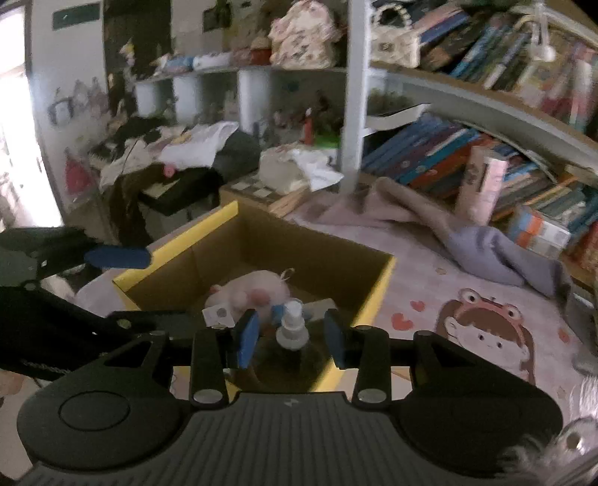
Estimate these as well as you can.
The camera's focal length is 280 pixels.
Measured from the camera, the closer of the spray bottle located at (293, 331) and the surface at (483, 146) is the spray bottle located at (293, 331).
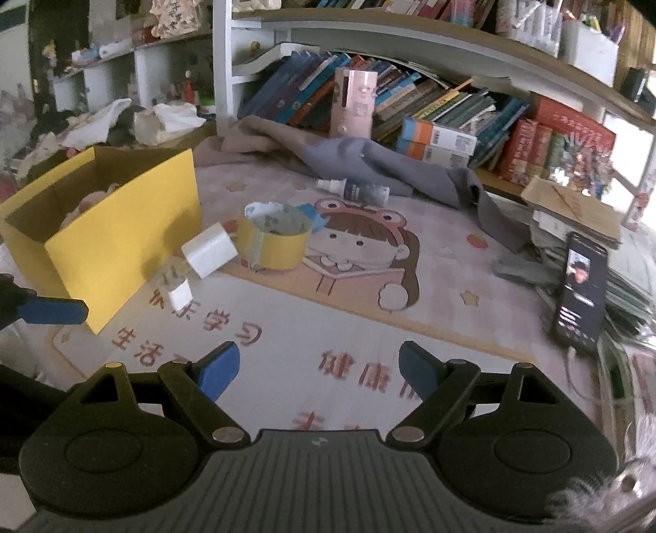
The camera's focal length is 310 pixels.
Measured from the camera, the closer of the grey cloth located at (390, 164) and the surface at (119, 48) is the grey cloth located at (390, 164).
